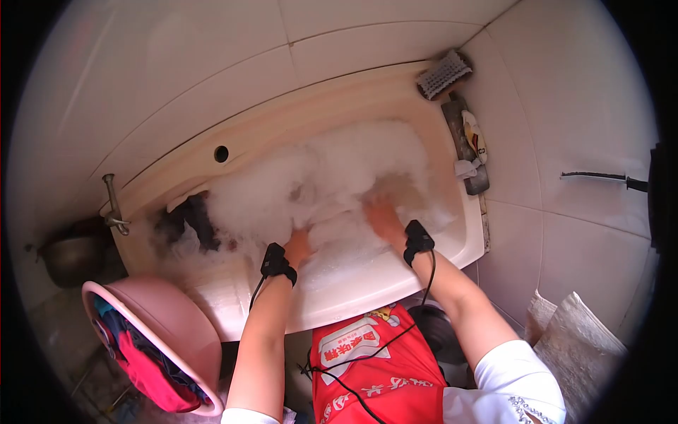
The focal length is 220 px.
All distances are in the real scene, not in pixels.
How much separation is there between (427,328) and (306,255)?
830mm

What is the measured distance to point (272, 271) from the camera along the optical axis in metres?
0.384

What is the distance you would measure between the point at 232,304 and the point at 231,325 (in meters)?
0.058

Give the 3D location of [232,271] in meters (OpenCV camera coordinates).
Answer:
(-0.266, 0.186, 0.491)

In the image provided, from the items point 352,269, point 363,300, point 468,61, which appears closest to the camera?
point 468,61

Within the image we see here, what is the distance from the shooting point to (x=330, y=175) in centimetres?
49.6

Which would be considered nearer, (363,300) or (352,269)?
(363,300)

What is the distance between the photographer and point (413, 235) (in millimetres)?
414

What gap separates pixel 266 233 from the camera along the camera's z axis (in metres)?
0.511

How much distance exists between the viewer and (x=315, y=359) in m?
0.491

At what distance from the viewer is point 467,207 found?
42.9 cm

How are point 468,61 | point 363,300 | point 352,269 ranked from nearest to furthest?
point 468,61
point 363,300
point 352,269

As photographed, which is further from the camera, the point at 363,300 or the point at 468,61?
the point at 363,300

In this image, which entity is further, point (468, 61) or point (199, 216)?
point (199, 216)

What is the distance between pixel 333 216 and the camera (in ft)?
1.725

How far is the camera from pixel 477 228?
440mm

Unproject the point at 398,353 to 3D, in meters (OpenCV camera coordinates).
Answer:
(0.154, 0.382, 0.420)

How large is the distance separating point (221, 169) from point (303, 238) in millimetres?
257

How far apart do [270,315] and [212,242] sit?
0.275 meters

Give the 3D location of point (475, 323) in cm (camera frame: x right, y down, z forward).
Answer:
(19.9, 17.8, 22.3)

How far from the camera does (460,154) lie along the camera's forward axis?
39.9 cm

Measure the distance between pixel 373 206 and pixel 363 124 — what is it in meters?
0.195

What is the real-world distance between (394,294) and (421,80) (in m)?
0.459
